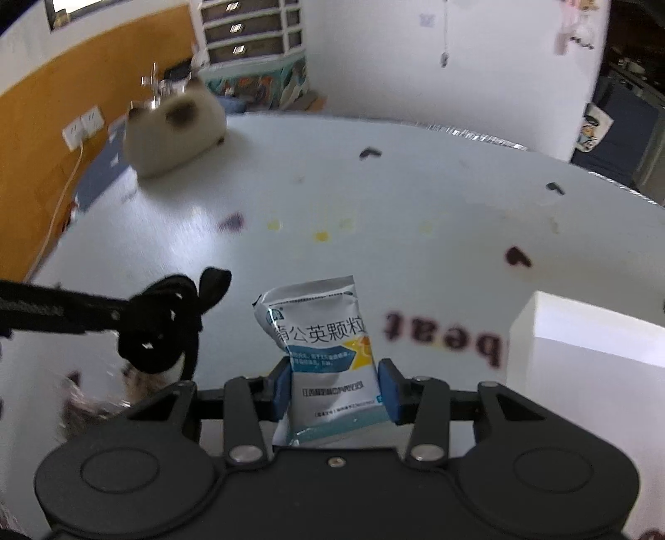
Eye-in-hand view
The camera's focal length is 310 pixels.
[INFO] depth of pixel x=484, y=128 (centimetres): 102.4
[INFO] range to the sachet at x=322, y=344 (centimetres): 14.0
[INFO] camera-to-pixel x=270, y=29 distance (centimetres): 75.0
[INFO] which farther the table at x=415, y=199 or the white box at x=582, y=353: table
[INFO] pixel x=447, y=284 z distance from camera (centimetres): 24.7
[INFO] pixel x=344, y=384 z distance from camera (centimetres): 13.0
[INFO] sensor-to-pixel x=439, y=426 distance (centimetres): 6.6
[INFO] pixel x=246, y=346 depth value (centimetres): 22.4
